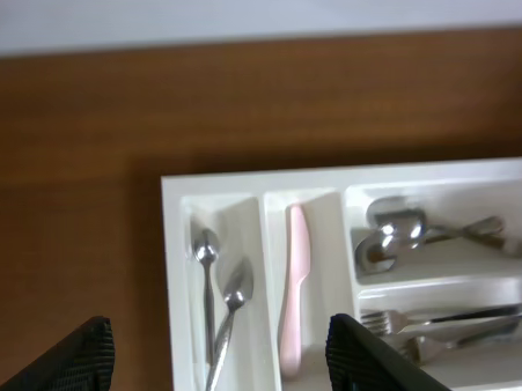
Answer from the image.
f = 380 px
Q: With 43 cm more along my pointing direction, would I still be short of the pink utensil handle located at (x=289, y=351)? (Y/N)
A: N
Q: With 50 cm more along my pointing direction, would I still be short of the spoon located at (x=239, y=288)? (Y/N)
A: N
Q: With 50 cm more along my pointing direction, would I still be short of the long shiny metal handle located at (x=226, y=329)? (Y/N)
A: N
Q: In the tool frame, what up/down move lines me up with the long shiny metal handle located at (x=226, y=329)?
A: Shift 21.9 cm down.
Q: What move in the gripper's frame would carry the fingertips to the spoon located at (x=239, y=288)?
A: The gripper should go 1.6 cm right, 17.5 cm down and 23.4 cm forward.
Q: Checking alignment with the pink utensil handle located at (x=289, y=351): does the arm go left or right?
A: Right, as far as I can tell.
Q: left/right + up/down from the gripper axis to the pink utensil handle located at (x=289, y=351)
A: It's 6.9 cm right and 23.5 cm down.
